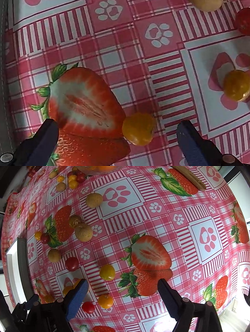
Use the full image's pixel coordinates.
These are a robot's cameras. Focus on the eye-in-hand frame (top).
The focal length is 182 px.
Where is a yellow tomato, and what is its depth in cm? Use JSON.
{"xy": [138, 129], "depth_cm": 10.5}
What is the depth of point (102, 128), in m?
0.121
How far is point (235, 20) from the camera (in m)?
0.115
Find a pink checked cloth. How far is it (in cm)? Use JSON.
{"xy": [115, 36], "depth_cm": 12.6}
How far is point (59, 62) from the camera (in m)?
0.127
